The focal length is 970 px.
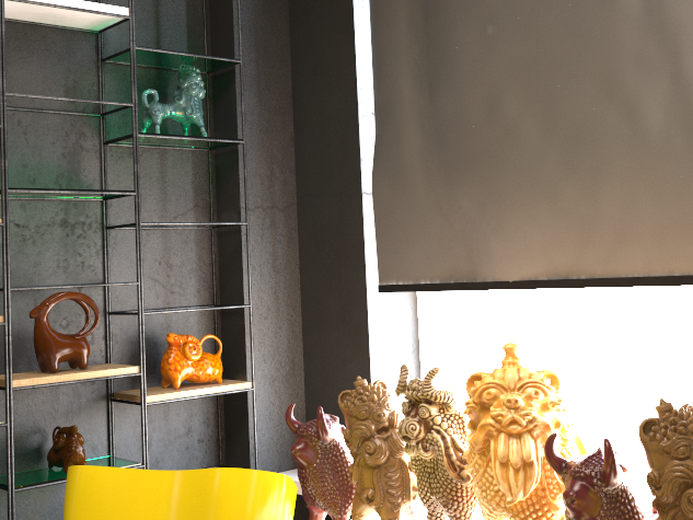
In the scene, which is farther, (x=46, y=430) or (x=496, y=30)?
(x=46, y=430)

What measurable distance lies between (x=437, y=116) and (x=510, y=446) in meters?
1.50

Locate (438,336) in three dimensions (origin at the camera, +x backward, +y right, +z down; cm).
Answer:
(-418, 40, 33)

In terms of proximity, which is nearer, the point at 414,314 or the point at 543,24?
the point at 543,24

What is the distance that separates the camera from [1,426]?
10.9 feet

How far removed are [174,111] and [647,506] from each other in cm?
231

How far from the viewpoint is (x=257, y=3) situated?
4.16 meters

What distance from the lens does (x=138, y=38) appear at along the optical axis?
399cm

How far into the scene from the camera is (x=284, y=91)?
4.24 metres

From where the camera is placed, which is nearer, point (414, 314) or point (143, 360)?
point (143, 360)

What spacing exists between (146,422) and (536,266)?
1.55m

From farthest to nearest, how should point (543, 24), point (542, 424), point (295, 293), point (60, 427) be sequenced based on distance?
point (295, 293)
point (60, 427)
point (543, 24)
point (542, 424)

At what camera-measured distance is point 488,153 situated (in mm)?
3365

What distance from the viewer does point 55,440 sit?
141 inches

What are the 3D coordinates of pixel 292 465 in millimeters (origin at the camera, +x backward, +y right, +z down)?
(-4197, -226, 874)

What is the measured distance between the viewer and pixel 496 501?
255 centimetres

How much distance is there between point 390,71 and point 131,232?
123 cm

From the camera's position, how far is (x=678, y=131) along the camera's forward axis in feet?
9.28

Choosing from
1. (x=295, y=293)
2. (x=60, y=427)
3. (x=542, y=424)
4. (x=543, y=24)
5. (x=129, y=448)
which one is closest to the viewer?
(x=542, y=424)

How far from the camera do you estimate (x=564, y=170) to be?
10.3ft

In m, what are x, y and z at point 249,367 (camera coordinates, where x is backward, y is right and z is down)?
(-4.07, -0.40, 0.44)

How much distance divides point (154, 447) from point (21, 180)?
1.19 meters

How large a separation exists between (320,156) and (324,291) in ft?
1.90
